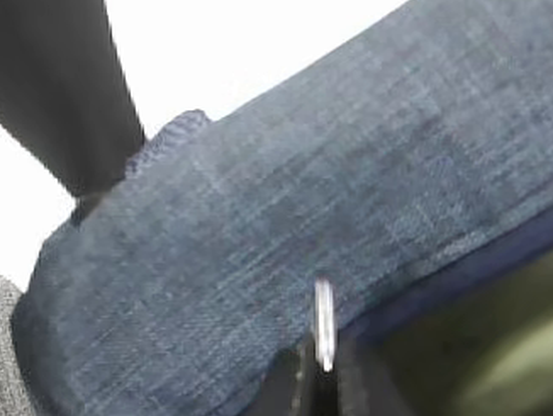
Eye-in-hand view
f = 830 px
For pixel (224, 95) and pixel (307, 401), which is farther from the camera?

pixel (224, 95)

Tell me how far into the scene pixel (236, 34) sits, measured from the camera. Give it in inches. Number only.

16.3

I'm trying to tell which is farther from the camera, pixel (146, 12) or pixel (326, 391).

pixel (146, 12)

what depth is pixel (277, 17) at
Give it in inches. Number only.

16.1

